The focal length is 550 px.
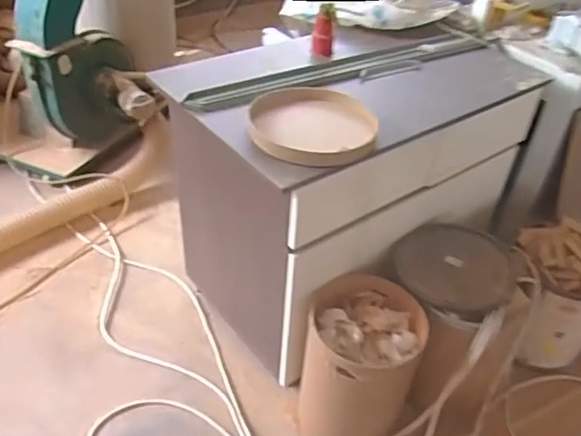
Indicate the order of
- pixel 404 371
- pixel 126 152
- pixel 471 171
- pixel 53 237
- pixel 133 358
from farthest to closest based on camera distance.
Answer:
pixel 126 152 > pixel 53 237 > pixel 133 358 > pixel 471 171 > pixel 404 371

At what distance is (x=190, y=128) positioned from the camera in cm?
154.7

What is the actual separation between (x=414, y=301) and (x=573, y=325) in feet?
1.76

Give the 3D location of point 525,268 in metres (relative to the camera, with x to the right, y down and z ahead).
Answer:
(0.632, 0.135, 1.445)

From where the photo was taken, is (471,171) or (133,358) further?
(133,358)

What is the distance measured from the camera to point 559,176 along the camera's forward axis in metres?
1.71

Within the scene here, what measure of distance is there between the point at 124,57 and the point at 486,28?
1423 mm

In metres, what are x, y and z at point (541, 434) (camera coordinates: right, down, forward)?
(0.714, 0.618, 1.525)

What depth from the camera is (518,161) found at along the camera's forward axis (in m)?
1.67

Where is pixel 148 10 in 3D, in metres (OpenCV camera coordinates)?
(-0.600, -0.879, 2.387)

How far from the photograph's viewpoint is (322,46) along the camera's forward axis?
151.2 cm

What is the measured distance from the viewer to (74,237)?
2071 millimetres

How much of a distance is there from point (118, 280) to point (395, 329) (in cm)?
100.1

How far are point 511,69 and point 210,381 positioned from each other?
123.6 centimetres

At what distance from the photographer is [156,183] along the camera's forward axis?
2.22 meters

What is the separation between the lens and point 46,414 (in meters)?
1.55

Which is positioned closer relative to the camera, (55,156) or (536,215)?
(536,215)

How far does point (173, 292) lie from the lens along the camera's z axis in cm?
187.5

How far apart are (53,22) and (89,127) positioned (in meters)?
0.45

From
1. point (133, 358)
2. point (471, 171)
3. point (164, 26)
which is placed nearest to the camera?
point (471, 171)

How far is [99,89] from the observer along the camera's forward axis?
2183 mm

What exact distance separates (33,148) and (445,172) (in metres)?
1.73

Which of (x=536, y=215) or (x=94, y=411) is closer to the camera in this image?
(x=94, y=411)
